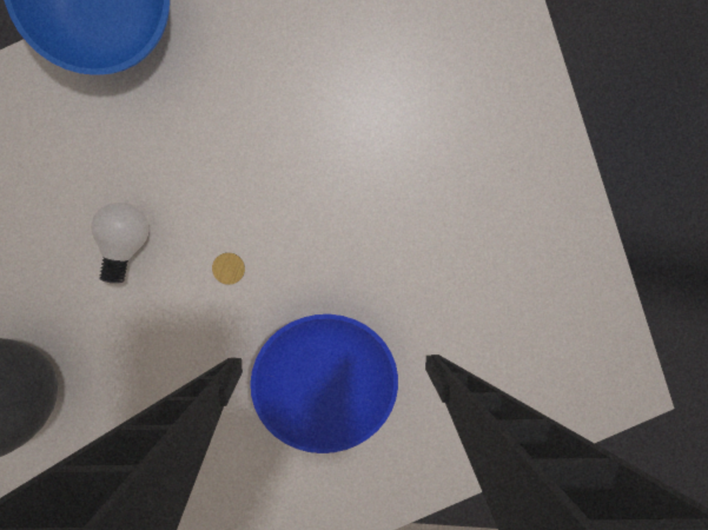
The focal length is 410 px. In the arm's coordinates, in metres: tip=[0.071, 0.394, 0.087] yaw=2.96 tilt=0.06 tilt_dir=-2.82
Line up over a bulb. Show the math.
Bulb: at (118, 238)
Spot straight below the gripper: (323, 293)
Error right in the picture ≈ -0.113 m
Error up in the picture ≈ 0.041 m
Picture right, in the arm's axes = (cos(yaw), sin(yaw)) = (cos(2.96), sin(2.96)) = (-0.984, 0.181)
Picture up, in the arm's axes = (-sin(yaw), cos(yaw)) = (-0.181, -0.984)
Move = error right * picture right + error up * picture up = -0.113 * (-0.984, 0.181) + 0.041 * (-0.181, -0.984) = (0.104, -0.061) m
Goal = tip + move = (0.071, 0.394) + (0.104, -0.061) = (0.175, 0.333) m
Length of the move = sqrt(0.104^2 + (-0.061)^2) = 0.121 m
Lined up before the move (within 0.02 m)? 0.121 >= 0.02, so no
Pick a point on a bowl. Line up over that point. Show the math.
Bowl: at (324, 383)
Spot straight below the gripper: (323, 293)
Error right in the picture ≈ 0.000 m
Error up in the picture ≈ -0.059 m
Picture right, in the arm's axes = (cos(yaw), sin(yaw)) = (cos(2.96), sin(2.96)) = (-0.984, 0.181)
Picture up, in the arm's axes = (-sin(yaw), cos(yaw)) = (-0.181, -0.984)
Move = error right * picture right + error up * picture up = 0.000 * (-0.984, 0.181) + (-0.059) * (-0.181, -0.984) = (0.011, 0.058) m
Goal = tip + move = (0.071, 0.394) + (0.011, 0.058) = (0.082, 0.452) m
Length of the move = sqrt(0.011^2 + 0.058^2) = 0.059 m
Lined up before the move (within 0.02 m)? 0.059 >= 0.02, so no
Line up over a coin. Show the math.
Coin: at (227, 269)
Spot straight below the gripper: (323, 293)
Error right in the picture ≈ -0.059 m
Error up in the picture ≈ 0.019 m
Picture right, in the arm's axes = (cos(yaw), sin(yaw)) = (cos(2.96), sin(2.96)) = (-0.984, 0.181)
Picture up, in the arm's axes = (-sin(yaw), cos(yaw)) = (-0.181, -0.984)
Move = error right * picture right + error up * picture up = -0.059 * (-0.984, 0.181) + 0.019 * (-0.181, -0.984) = (0.055, -0.029) m
Goal = tip + move = (0.071, 0.394) + (0.055, -0.029) = (0.126, 0.365) m
Length of the move = sqrt(0.055^2 + (-0.029)^2) = 0.062 m
Lined up before the move (within 0.02 m)? 0.062 >= 0.02, so no
